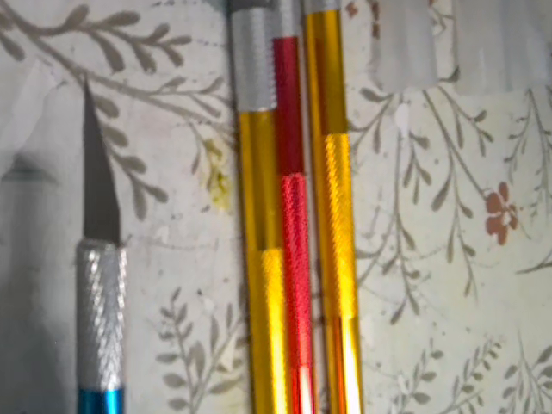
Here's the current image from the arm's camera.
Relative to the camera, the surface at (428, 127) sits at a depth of 6.9 inches.
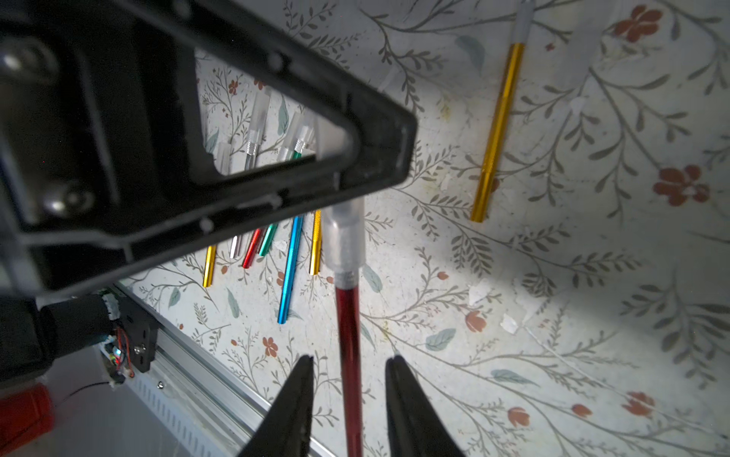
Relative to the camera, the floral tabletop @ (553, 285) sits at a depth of 5.7 inches.
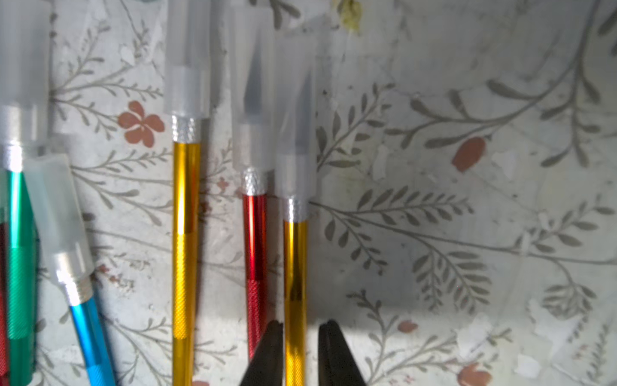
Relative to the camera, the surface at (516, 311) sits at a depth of 4.0 inches.
